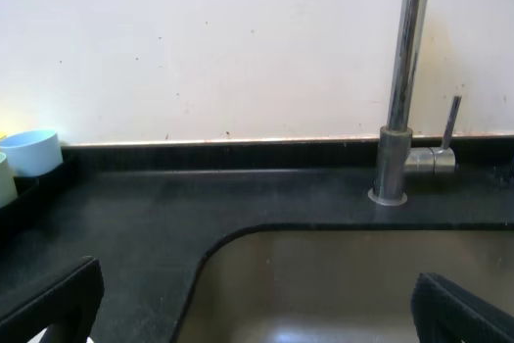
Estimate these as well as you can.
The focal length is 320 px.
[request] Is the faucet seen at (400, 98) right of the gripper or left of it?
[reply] Right.
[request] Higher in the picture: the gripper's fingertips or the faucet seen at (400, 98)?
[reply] The faucet seen at (400, 98).
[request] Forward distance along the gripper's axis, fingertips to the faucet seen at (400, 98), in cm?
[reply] 29.8 centimeters.
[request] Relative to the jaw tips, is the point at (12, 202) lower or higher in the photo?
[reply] Higher.
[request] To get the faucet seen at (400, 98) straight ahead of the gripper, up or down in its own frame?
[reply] Down.
